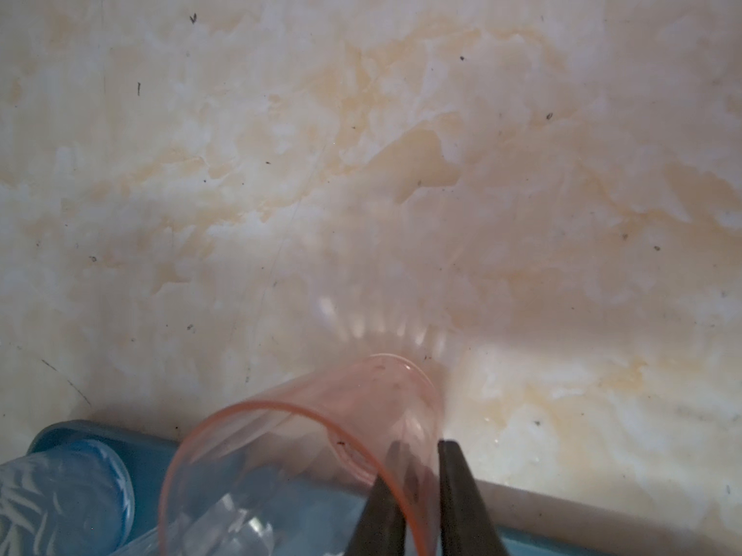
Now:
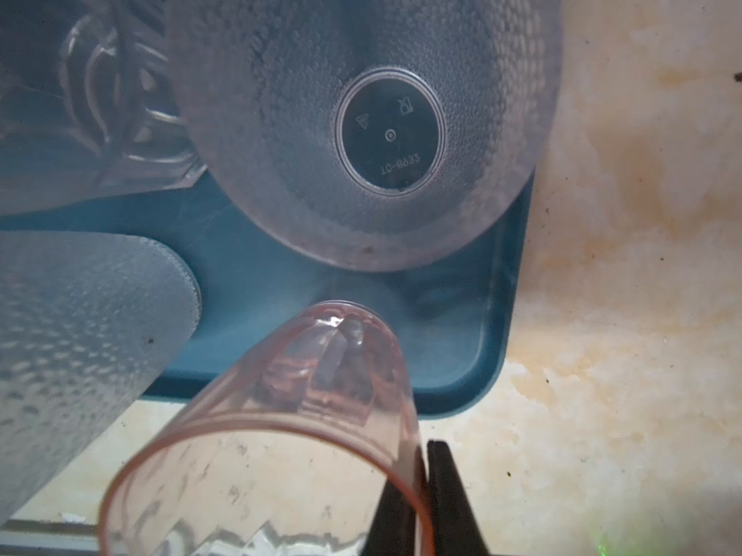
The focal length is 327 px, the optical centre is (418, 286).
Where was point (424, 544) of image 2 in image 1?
moved
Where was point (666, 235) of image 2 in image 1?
out of view
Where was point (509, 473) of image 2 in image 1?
out of view
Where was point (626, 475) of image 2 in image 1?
out of view
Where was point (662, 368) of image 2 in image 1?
out of view
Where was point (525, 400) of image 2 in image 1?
out of view
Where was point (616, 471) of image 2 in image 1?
out of view
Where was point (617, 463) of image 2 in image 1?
out of view
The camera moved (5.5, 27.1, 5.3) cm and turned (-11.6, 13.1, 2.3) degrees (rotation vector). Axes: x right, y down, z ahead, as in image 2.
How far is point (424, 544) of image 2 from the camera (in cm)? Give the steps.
Same point in image 1: it moved, so can't triangulate
Depth ≈ 7.2 cm
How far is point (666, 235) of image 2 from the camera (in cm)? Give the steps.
Same point in image 1: out of view, so can't triangulate
Depth ≈ 15.9 cm
